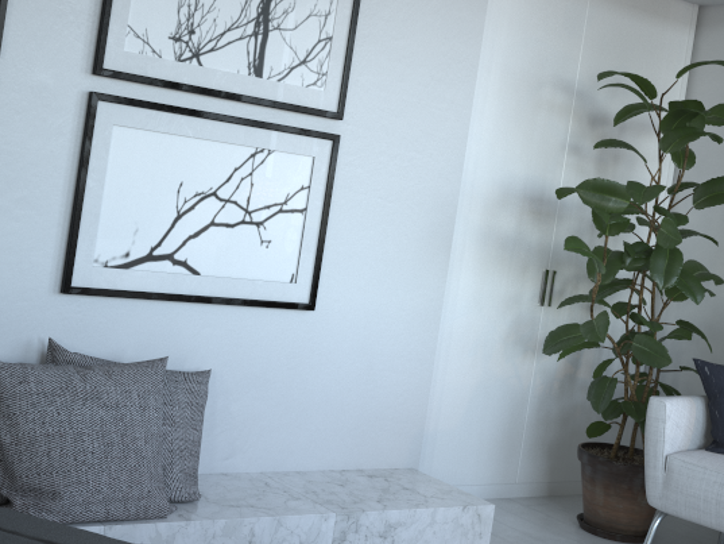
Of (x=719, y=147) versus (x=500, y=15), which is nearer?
(x=500, y=15)

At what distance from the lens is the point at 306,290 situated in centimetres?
350

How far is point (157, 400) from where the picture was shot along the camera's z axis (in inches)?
118

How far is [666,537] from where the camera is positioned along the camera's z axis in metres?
4.11

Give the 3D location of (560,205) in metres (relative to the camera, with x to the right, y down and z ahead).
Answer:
(0.70, -0.24, 4.25)

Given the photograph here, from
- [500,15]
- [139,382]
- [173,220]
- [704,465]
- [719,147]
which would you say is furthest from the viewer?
[719,147]

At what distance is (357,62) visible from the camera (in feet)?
11.5

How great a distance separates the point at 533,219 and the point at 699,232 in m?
0.56

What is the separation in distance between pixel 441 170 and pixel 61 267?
1.28 meters

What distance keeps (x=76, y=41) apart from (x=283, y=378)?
116 centimetres

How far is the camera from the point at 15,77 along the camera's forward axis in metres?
2.91

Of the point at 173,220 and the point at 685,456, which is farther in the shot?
the point at 685,456

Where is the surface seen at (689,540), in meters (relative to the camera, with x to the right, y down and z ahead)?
(1.10, 0.90, 4.12)

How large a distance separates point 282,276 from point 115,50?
818 mm

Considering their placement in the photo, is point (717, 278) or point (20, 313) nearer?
point (20, 313)

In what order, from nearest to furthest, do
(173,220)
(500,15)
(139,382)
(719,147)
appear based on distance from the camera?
(139,382), (173,220), (500,15), (719,147)

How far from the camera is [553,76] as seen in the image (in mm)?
4142

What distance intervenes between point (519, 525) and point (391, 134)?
136cm

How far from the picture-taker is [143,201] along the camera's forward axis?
314 cm

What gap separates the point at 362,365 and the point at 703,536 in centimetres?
142

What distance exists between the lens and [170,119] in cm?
316

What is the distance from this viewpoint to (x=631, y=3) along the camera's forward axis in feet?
14.2

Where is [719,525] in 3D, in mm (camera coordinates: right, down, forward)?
(999, 706, 3421)
